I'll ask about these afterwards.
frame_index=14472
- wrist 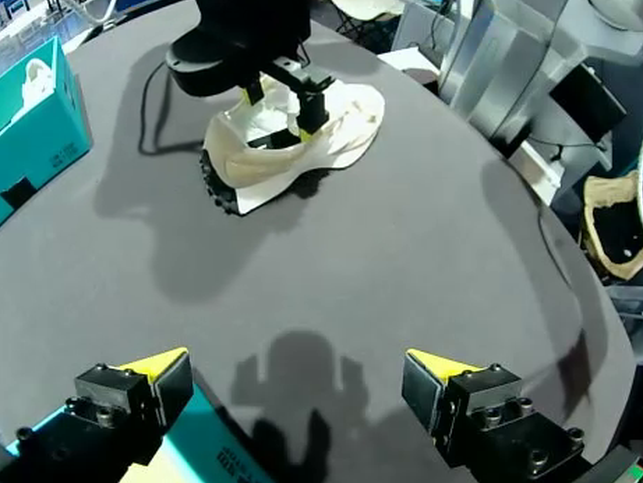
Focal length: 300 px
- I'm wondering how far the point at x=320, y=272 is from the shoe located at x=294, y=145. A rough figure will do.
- approximately 15 cm
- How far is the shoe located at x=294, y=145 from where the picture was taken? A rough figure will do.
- approximately 31 cm
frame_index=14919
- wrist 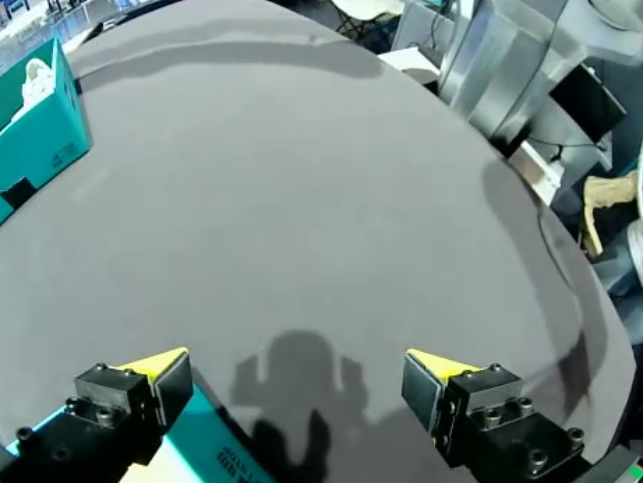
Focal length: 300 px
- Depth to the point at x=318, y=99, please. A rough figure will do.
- approximately 46 cm
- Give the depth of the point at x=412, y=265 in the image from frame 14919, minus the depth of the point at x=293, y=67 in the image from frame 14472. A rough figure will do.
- 15 cm
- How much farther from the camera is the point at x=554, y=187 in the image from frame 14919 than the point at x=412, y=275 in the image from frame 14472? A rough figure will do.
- 46 cm
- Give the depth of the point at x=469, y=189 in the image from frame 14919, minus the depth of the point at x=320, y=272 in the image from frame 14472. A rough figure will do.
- 9 cm
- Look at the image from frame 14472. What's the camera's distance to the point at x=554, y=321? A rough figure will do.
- approximately 34 cm
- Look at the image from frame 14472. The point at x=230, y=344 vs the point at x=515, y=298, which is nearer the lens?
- the point at x=230, y=344
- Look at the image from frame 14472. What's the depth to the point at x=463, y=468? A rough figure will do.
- approximately 25 cm
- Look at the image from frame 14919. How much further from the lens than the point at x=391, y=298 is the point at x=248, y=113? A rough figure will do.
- approximately 10 cm
